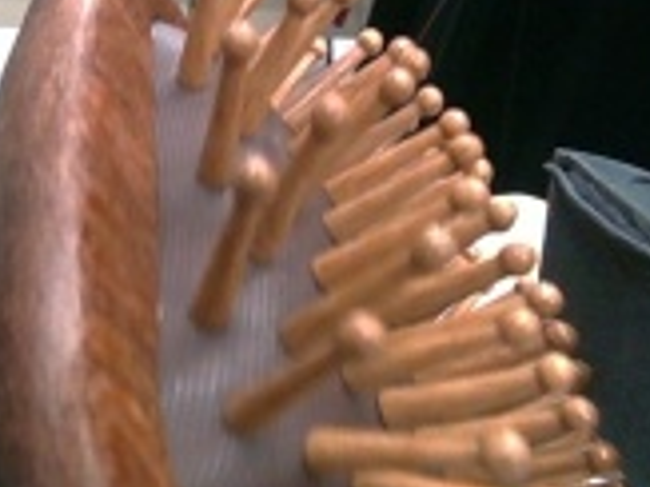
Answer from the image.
- How far from the camera would you say the spot at (644, 109) is?
- 4.6 feet
- Where along the depth axis is the spot at (484, 97), counting from the camera?
- 4.9 feet
- The spot at (628, 13) further away than the brush at (81, 349)? Yes or no?
- yes
- What's the depth to the spot at (632, 41)?
- 4.6 feet
